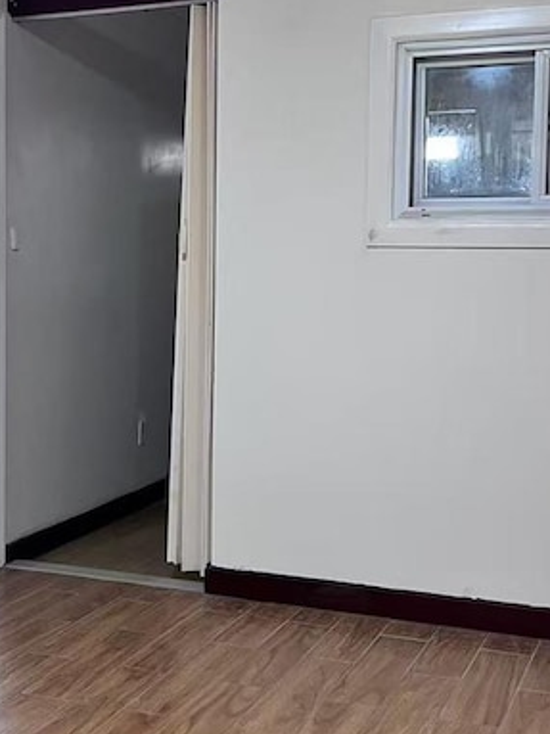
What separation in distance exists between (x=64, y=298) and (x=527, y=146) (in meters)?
2.13

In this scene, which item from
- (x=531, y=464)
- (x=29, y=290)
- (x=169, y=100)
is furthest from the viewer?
(x=169, y=100)

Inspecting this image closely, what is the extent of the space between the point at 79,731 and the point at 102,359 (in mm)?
2617

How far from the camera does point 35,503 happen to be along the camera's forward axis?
5047mm

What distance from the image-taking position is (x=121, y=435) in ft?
19.1

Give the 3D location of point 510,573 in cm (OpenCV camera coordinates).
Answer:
(78, 68, 415)

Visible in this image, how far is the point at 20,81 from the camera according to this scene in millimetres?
4760

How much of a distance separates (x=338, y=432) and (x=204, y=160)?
1.15m

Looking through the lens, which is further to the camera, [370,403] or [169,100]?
[169,100]

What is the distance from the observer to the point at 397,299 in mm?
4197

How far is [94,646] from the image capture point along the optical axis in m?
3.88

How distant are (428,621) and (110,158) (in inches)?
103

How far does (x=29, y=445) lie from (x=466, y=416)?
6.10ft

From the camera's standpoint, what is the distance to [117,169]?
18.5ft

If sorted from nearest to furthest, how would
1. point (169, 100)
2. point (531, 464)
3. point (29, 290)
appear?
1. point (531, 464)
2. point (29, 290)
3. point (169, 100)

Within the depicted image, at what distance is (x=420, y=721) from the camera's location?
11.1ft

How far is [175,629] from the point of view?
409 centimetres

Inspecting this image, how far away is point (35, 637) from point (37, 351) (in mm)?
1438

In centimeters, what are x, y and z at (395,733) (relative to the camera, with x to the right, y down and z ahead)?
(31, 97, 329)

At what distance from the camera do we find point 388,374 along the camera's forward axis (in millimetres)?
4228

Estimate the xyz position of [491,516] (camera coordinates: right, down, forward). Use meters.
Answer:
(0.72, 0.50, 4.16)

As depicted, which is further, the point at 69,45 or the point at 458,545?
the point at 69,45

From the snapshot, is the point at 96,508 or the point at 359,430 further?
the point at 96,508
